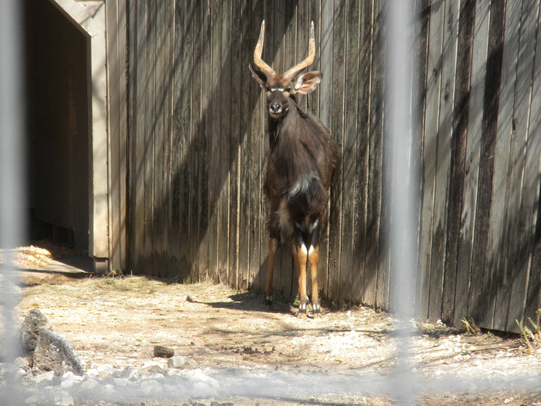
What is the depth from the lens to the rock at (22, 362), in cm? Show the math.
Edge pixels: (13, 363), (29, 363)
Real span parallel to the image plane ≈ 7.4 cm
Apparent span = 29 - 13 = 16 px
Focal length ≈ 4040 px
Depth = focal length * real span / apparent span = 4040 * 7.4 / 16 = 1868.5 cm
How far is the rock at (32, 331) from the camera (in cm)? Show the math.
Edge pixels: (47, 318), (21, 345)
Real span parallel to the image plane ≈ 17.8 cm
Apparent span = sqrt((47 - 21)^2 + (345 - 318)^2) = 37 px
Depth = focal length * real span / apparent span = 4040 * 17.8 / 37 = 1943.6 cm
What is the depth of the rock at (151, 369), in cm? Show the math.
Edge pixels: (139, 368), (163, 367)
Real span parallel to the image plane ≈ 10.4 cm
Apparent span = sqrt((163 - 139)^2 + (368 - 367)^2) = 24 px
Depth = focal length * real span / apparent span = 4040 * 10.4 / 24 = 1750.7 cm
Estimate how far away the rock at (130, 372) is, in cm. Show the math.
Edge pixels: (120, 375), (139, 375)
Real span parallel to the image plane ≈ 8.4 cm
Apparent span = 139 - 120 = 19 px
Depth = focal length * real span / apparent span = 4040 * 8.4 / 19 = 1786.1 cm
